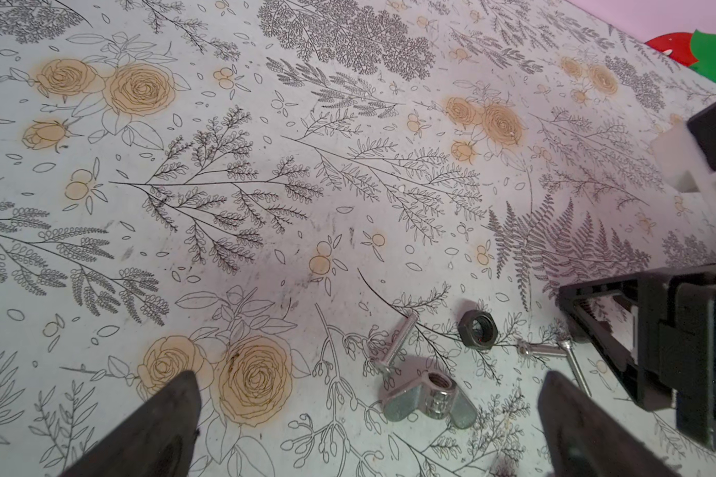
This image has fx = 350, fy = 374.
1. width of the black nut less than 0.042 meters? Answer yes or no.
Yes
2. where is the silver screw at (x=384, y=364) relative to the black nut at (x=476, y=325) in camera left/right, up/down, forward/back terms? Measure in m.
0.060 left, 0.010 down, 0.028 back
